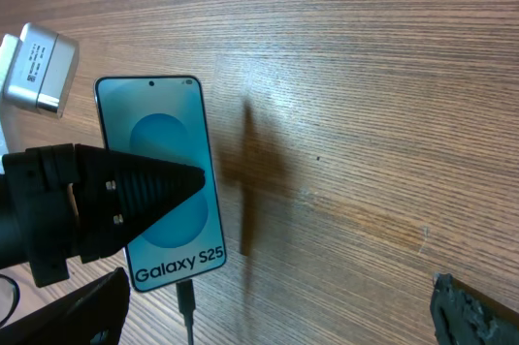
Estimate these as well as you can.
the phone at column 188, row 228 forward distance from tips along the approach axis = 4.3 inches
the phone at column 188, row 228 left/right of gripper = left
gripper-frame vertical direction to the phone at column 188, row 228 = down
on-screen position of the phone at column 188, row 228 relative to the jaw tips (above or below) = above
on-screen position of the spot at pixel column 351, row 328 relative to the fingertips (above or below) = below
